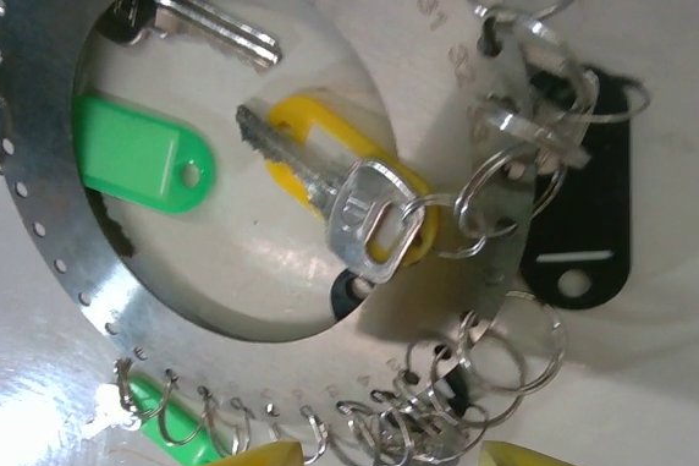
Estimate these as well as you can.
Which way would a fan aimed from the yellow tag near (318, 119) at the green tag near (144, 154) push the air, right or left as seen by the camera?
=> Left.
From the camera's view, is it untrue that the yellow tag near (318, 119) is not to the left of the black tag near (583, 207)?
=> Yes.
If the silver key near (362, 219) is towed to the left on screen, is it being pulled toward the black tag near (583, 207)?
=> No.
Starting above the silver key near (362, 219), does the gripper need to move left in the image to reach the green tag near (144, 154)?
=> Yes.
